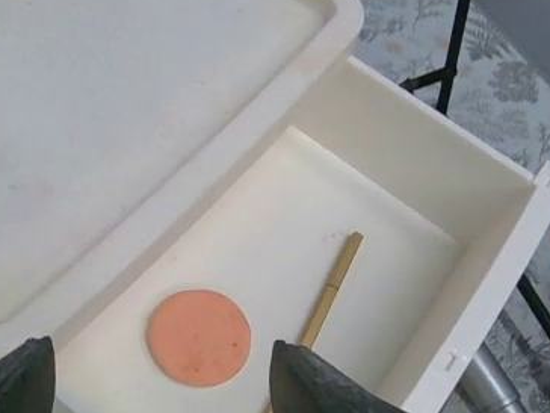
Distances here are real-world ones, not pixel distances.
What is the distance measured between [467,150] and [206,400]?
0.615 feet

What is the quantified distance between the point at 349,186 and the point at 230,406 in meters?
0.158

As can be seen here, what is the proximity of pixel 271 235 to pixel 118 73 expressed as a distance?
0.408 ft

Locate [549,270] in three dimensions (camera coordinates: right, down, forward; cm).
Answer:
(23.6, 5.8, 60.9)

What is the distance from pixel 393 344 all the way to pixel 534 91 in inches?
18.45

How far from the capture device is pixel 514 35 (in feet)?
2.726

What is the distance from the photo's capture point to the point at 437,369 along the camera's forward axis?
283 millimetres

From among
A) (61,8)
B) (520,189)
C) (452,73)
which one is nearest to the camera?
(61,8)

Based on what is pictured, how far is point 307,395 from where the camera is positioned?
0.110 meters

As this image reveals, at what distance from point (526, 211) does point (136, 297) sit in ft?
0.649

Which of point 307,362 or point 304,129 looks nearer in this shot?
point 307,362

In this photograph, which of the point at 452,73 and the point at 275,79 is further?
the point at 452,73

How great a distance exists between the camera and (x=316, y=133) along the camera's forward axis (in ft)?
1.363

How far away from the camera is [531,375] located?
0.545 m

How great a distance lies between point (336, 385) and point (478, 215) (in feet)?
0.957

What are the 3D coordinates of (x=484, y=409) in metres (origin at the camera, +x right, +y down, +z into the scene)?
(0.155, 0.153, 0.504)

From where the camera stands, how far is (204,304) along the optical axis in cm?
33.6

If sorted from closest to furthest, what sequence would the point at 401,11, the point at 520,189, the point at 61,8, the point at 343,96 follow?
the point at 61,8, the point at 520,189, the point at 343,96, the point at 401,11

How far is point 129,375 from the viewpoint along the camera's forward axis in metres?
0.311

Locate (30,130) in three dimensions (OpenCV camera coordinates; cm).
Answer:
(-11.0, -3.5, 28.6)

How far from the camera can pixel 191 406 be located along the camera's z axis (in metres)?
0.310

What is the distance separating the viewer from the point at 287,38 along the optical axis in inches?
13.85
